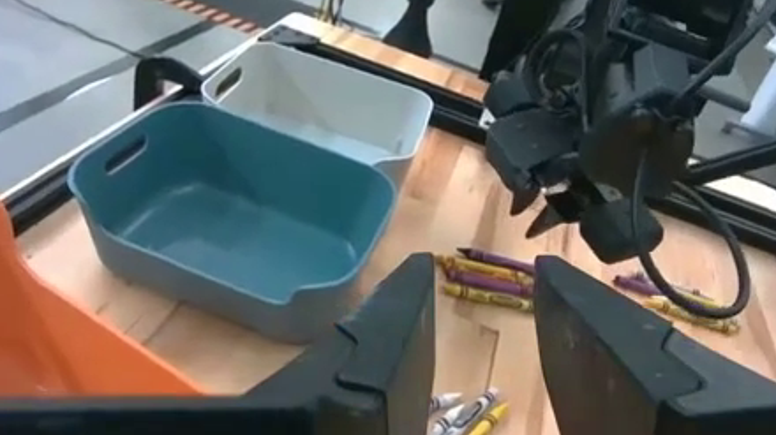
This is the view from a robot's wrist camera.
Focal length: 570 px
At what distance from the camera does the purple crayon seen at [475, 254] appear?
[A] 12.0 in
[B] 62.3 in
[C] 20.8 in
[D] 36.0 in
[C] 20.8 in
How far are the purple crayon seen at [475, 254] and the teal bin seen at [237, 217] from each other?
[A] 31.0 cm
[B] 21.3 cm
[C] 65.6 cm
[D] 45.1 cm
[B] 21.3 cm
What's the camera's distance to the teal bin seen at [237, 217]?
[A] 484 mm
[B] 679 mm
[A] 484 mm
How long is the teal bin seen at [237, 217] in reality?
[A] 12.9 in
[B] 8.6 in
[B] 8.6 in
